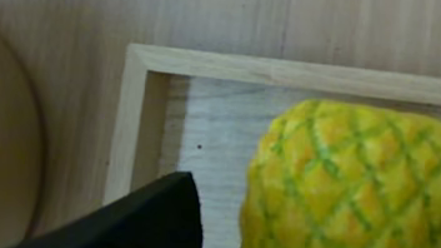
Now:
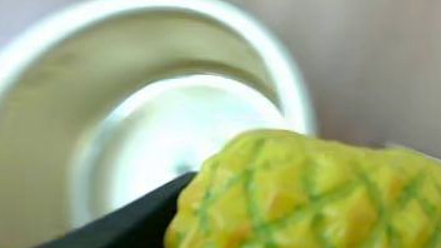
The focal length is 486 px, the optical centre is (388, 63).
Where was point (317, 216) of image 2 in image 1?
moved
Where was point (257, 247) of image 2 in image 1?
moved
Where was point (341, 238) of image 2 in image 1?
moved
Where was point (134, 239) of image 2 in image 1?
on the gripper
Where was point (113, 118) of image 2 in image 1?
out of view
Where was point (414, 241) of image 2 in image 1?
moved
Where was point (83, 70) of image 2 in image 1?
out of view
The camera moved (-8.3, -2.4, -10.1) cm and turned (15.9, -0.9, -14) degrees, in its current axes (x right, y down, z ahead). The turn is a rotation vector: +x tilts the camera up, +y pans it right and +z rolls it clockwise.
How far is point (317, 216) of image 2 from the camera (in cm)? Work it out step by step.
In image 1: it moved, so can't triangulate
Estimated depth ≈ 8.3 cm
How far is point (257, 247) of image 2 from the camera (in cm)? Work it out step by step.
In image 1: it moved, so can't triangulate
Estimated depth ≈ 8.0 cm
